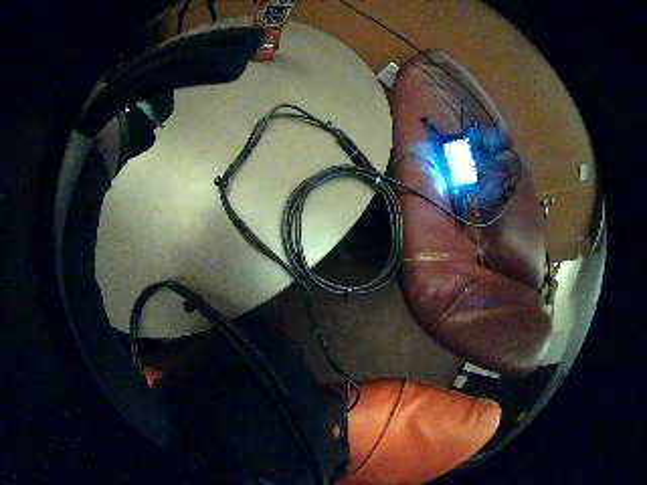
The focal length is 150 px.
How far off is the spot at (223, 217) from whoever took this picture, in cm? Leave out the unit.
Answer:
13.0
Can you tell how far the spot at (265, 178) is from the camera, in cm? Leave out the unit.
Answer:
15.4
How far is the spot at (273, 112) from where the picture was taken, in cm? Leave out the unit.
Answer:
14.9
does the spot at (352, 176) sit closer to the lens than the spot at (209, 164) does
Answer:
no
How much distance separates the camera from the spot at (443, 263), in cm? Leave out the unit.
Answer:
17.9
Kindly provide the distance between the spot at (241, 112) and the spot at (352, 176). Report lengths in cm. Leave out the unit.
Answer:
17.0
